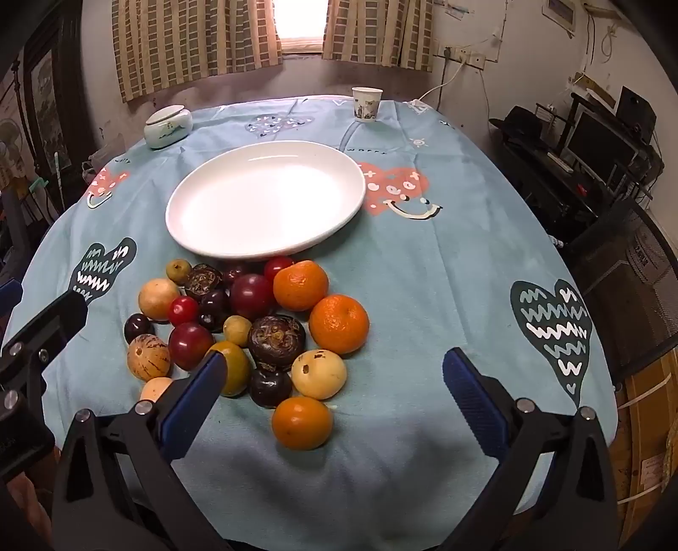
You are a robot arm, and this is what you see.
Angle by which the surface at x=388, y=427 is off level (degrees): 0
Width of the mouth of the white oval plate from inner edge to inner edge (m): 0.245
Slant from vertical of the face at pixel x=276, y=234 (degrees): 89
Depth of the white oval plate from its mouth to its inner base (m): 0.029
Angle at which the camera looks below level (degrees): 52
